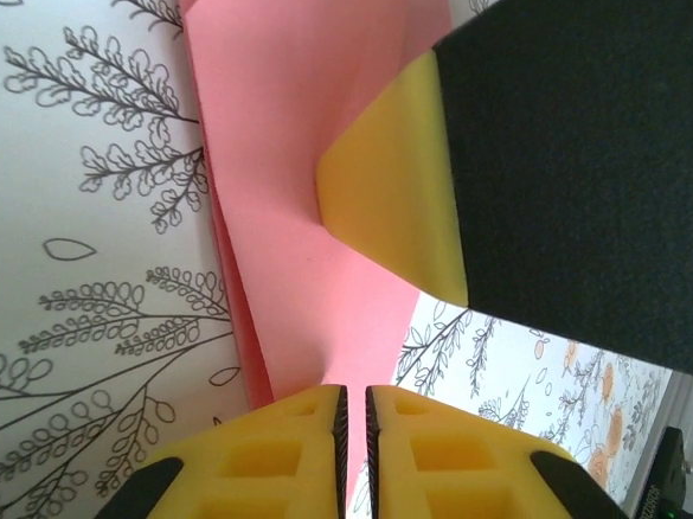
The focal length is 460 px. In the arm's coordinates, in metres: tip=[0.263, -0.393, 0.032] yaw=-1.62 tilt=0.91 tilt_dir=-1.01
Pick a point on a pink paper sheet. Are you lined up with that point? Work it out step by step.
Pink paper sheet: at (299, 33)
Going straight down, the gripper lands at: (308, 389)
Error right in the picture ≈ -0.003 m
Error up in the picture ≈ 0.079 m
Picture right, in the arm's axes = (cos(yaw), sin(yaw)) = (cos(-1.62), sin(-1.62)) = (-0.049, -0.999)
Picture up, in the arm's axes = (-sin(yaw), cos(yaw)) = (0.999, -0.049)
Move = error right × picture right + error up × picture up = -0.003 × (-0.049, -0.999) + 0.079 × (0.999, -0.049) = (0.079, -0.001) m
New position = tip + move = (0.263, -0.393) + (0.079, -0.001) = (0.342, -0.394) m
Distance to move = √(0.079² + (-0.001)²) = 0.079 m
Lined up (within 0.02 m)? 0.079 ≥ 0.02, so no
